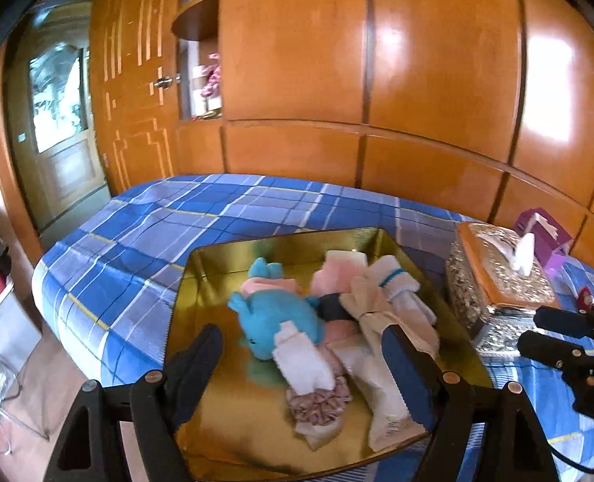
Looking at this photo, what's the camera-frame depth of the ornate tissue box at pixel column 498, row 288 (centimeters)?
Around 17.4 cm.
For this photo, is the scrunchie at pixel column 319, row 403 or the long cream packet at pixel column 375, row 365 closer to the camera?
The scrunchie is nearer the lens.
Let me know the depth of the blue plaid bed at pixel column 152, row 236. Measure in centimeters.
I'd say 42.5 cm.
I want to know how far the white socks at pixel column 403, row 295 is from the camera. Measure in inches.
9.2 in, roughly.
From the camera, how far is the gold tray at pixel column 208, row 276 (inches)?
I'd estimate 13.1 in.
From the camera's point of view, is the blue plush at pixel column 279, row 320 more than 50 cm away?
No
